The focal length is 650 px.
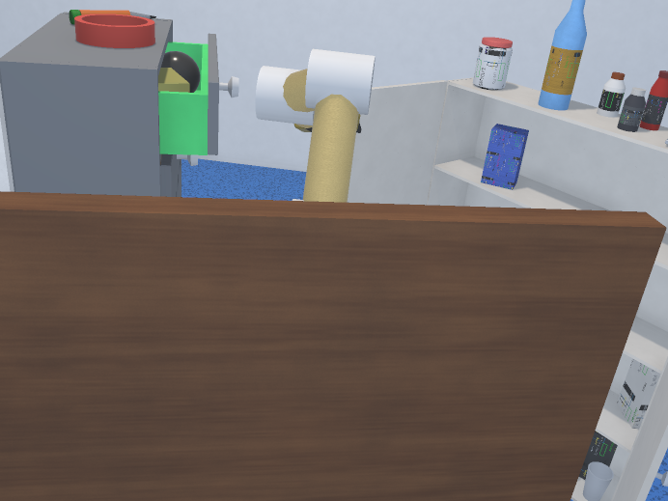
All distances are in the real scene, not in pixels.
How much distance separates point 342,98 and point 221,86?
0.244 meters

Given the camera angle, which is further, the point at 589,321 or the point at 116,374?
the point at 589,321

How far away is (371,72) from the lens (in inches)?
40.28

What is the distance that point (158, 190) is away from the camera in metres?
0.737

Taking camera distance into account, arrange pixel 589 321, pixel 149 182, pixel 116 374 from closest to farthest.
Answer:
1. pixel 116 374
2. pixel 589 321
3. pixel 149 182

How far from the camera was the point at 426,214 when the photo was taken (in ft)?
1.086

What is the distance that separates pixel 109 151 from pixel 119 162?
16mm

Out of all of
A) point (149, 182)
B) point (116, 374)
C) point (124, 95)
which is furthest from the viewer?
point (149, 182)

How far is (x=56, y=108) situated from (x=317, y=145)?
45.1 cm

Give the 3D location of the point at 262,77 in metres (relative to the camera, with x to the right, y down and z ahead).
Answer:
(-0.125, -0.301, 1.130)

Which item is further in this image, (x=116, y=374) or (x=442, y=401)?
(x=442, y=401)

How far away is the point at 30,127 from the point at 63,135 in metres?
0.033

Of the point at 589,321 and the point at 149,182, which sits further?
the point at 149,182

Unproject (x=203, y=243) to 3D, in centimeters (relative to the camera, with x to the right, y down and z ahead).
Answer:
(-6.3, -0.3, 31.3)

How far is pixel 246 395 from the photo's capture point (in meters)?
0.360

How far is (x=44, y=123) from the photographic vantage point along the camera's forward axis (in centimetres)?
68.1

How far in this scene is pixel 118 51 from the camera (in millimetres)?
737

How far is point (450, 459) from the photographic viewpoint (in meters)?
0.405

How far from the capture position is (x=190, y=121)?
72.5cm

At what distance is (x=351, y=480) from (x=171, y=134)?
0.466 m

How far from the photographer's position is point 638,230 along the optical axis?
34.4 centimetres

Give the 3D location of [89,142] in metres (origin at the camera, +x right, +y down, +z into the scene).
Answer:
(-0.263, -0.116, 0.698)

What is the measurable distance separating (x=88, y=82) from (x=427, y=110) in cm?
130.1
